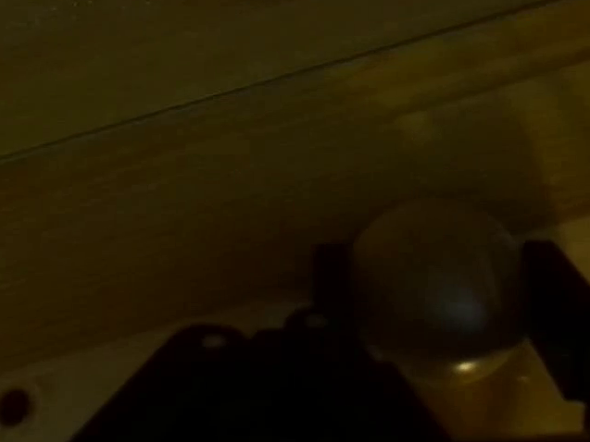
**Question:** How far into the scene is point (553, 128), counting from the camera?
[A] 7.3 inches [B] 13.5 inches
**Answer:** A

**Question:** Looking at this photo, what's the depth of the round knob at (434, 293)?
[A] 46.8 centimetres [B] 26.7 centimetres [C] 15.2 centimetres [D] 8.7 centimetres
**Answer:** C

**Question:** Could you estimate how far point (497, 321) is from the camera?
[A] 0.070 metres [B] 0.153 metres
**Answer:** B

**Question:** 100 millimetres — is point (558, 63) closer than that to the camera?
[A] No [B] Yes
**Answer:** A

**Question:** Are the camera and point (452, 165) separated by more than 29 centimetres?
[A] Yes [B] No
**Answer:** B

